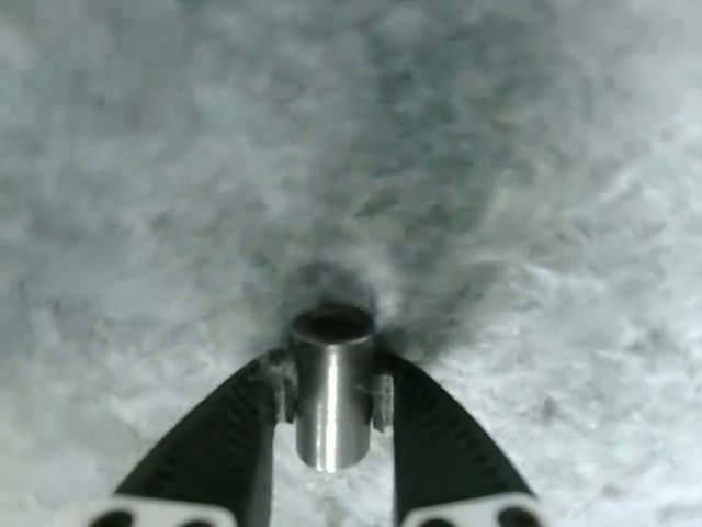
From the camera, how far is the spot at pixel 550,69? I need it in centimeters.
~9.8 centimeters
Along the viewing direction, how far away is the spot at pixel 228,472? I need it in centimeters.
~8.5 centimeters
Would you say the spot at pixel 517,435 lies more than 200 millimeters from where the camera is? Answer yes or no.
No
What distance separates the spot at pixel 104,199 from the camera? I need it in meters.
~0.114 meters
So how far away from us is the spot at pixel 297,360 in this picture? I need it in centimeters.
~11.3 centimeters
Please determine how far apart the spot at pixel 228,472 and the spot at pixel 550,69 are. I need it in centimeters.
~9.6 centimeters
